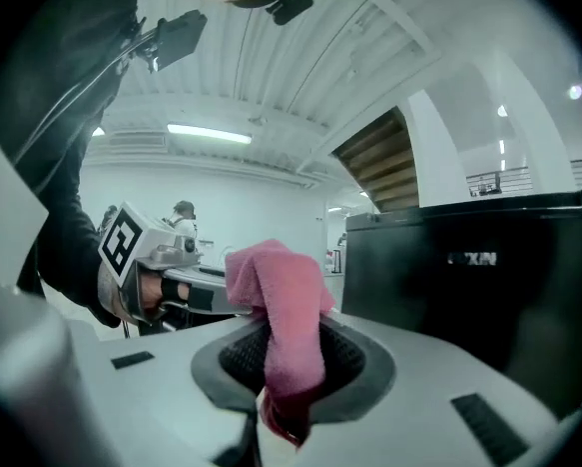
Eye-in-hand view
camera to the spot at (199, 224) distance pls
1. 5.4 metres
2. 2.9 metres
2. 2.9 metres
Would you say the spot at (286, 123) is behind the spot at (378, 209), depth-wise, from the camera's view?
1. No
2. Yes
1. No
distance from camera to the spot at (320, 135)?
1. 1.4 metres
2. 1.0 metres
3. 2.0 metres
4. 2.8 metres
3. 2.0 metres
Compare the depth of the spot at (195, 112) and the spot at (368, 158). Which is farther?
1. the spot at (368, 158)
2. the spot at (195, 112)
1. the spot at (368, 158)
